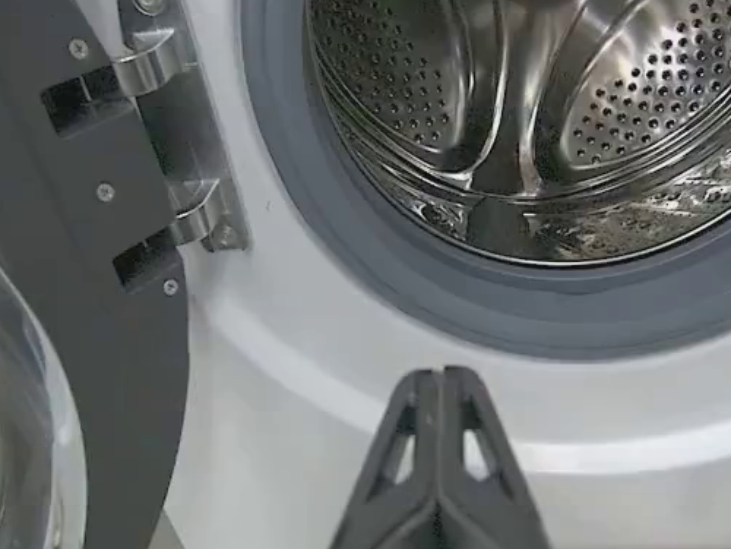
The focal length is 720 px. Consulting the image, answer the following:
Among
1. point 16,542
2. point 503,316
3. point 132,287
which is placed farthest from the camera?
point 503,316

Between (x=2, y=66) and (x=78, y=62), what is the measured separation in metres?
0.031

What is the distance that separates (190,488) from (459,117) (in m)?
0.313

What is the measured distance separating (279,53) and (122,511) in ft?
0.791

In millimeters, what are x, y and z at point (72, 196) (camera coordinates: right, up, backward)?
(-123, 32, -326)

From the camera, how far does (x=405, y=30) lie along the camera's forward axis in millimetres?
438

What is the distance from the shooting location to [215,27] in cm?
37.2

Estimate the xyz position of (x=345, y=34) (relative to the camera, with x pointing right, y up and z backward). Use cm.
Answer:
(-1.0, 13.4, -43.3)

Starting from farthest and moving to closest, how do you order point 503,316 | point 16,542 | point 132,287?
1. point 503,316
2. point 132,287
3. point 16,542

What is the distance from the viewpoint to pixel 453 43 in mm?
443

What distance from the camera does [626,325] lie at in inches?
16.31

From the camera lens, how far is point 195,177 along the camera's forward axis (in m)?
0.404

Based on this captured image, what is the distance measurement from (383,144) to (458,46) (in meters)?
0.073

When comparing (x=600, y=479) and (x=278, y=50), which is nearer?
(x=278, y=50)

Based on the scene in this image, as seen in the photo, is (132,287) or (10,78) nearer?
(10,78)

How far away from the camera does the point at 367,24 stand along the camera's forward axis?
434 millimetres

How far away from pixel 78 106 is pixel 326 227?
135 mm

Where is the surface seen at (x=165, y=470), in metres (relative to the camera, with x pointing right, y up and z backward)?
(-0.106, -0.105, -0.385)

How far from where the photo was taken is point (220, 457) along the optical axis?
491mm

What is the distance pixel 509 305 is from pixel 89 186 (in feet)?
0.775

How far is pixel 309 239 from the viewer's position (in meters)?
0.421

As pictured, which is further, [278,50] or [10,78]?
[278,50]

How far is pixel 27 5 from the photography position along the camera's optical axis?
0.301 metres
